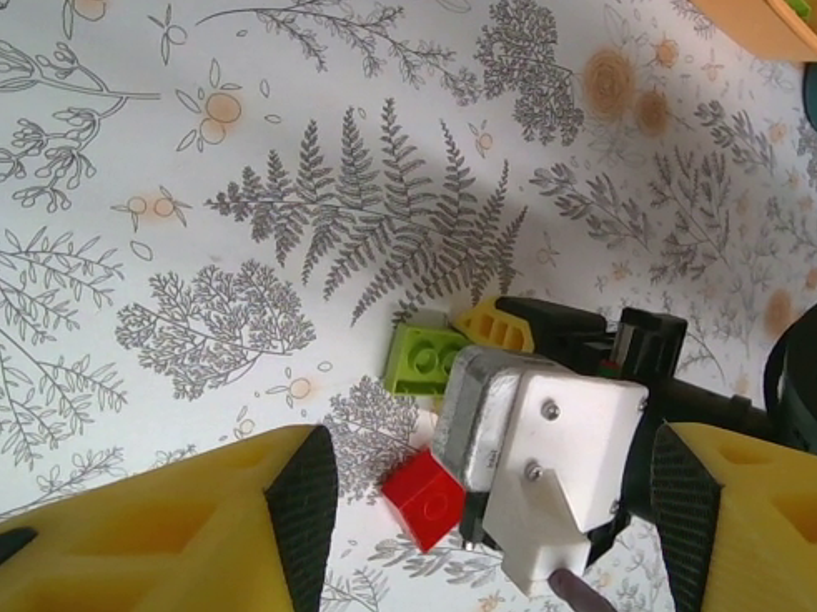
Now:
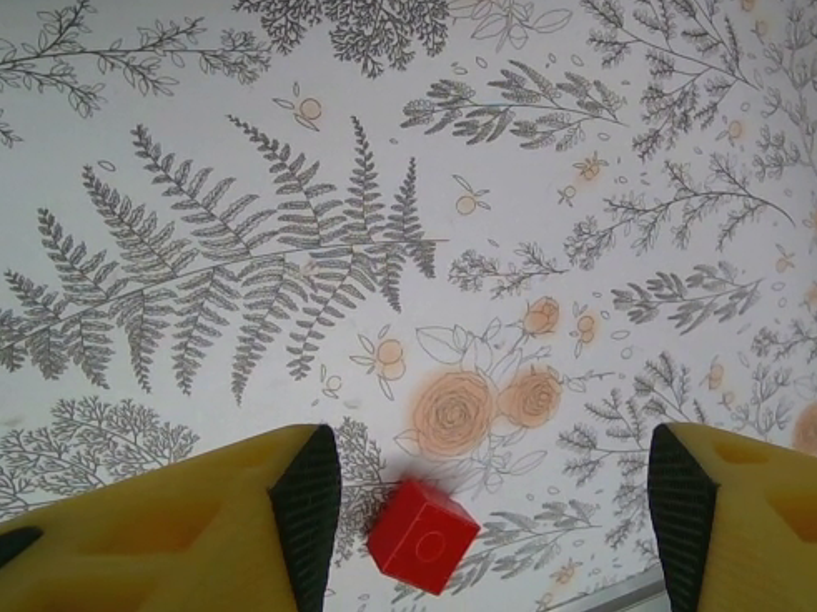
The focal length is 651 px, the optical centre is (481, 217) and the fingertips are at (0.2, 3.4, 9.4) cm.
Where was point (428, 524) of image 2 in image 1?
[437, 489]
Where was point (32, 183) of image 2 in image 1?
[317, 101]
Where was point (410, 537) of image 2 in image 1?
[419, 497]
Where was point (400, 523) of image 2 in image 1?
[412, 485]
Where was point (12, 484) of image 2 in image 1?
[189, 307]
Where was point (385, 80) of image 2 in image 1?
[532, 146]
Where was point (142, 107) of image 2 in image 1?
[399, 87]
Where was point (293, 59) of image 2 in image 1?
[491, 104]
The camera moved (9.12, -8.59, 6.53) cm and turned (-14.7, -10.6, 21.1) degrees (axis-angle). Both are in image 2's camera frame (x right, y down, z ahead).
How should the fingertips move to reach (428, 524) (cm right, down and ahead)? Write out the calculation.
Same point in image 1: (437, 489)
Lens distortion: small
Corrected for the turn = (437, 489) rotated by (14.7, 10.6, -21.1) degrees = (621, 290)
Disparity in y = 290 − 524 = -234 px
Pixels from centre = 290 − 217 = 73 px
Depth = (focal length × move down − pixels from centre × move ahead) ÷ disparity = (651 × (-8.59) − 73 × 6.53) ÷ (-234) = (-5592.09 − 476.69) ÷ (-234) = -6068.78 ÷ (-234) = 25.9 cm
Right of the camera = (x − centre x) × depth ÷ focal length = (428 − 481) × 25.9 ÷ 651 = -2.1 cm
Down from the camera = (y − centre y) × depth ÷ focal length = (524 − 217) × 25.9 ÷ 651 = 12.2 cm
Offset = (right, down, depth) − fingertips = (-2.1, 12.2, 25.9) − (0.2, 3.4, 9.4) = (-2.3, 8.8, 16.5) cm
Would closing now pinch that exact spot? no
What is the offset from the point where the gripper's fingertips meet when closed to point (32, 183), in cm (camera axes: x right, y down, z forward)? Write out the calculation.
Same point in image 1: (317, 101)
Lens distortion: small
Corrected for the turn = (317, 101) rotated by (14.7, 10.6, -21.1) degrees = (369, -23)
Disparity in x = 369 − 32 = 337 px
Pixels from centre = 369 − 481 = -112 px
Depth = (focal length × move right − pixels from centre × move ahead) ÷ disparity = (651 × 9.12 − (-112) × 6.53) ÷ 337 = (5937.12 − (-731.36)) ÷ 337 = 6668.48 ÷ 337 = 19.8 cm
Right of the camera ≈ -13.9 cm
Down from the camera ≈ -1.0 cm
Offset = (right, down, depth) − fingertips = (-13.9, -1.0, 19.8) − (0.2, 3.4, 9.4) = (-14.1, -4.4, 10.4) cm
Would closing now pinch that exact spot? no
